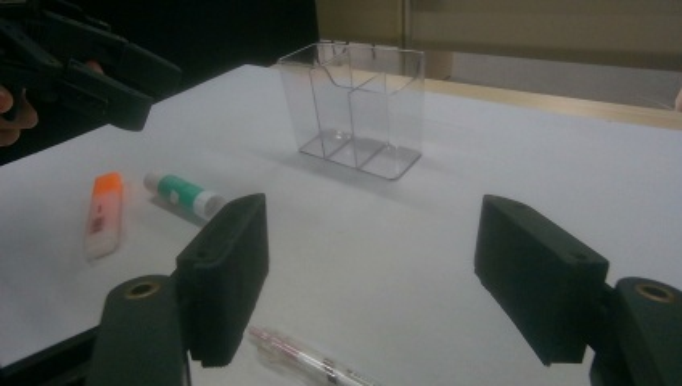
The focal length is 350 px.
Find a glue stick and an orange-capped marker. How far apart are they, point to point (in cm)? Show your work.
Glue stick: at (180, 193), depth: about 31.2 cm
Orange-capped marker: at (103, 213), depth: about 31.5 cm
Offset across the image: about 7.4 cm
Depth offset = 31.5 - 31.2 = 0.3 cm
Distance = sqrt(offset across the image^2 + depth offset^2) = sqrt(7.4^2 + 0.3^2) = 7.4 cm
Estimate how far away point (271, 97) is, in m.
0.534
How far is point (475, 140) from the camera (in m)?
0.369
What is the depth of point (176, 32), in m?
1.217
